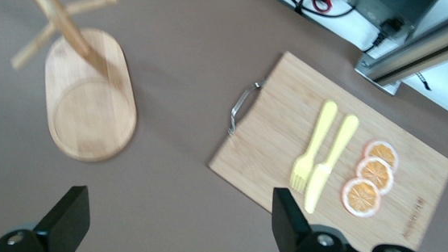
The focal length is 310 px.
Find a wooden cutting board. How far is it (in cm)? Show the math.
Location: (255, 157)
Opposite edges: (249, 111), (425, 230)
Size in pixels = sqrt((425 - 249)^2 + (230 - 111)^2) = 212 px
Real size: about 32.6 cm
Depth = focal length * real size / size in pixels = 310 * 32.6 / 212 = 47.7 cm
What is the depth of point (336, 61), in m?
0.559
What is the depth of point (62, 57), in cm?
51.6
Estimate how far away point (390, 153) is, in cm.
50.4
